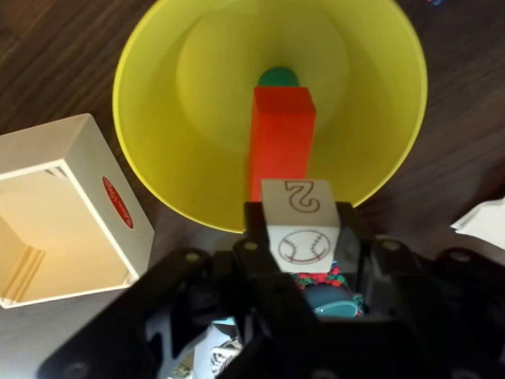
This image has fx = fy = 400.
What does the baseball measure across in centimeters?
2.0 centimetres
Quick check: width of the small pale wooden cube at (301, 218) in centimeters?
2.8 centimetres
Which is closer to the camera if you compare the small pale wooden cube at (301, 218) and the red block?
The small pale wooden cube
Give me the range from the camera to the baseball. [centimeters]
15.3 centimetres
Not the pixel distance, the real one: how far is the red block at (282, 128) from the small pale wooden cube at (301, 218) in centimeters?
6.1 centimetres
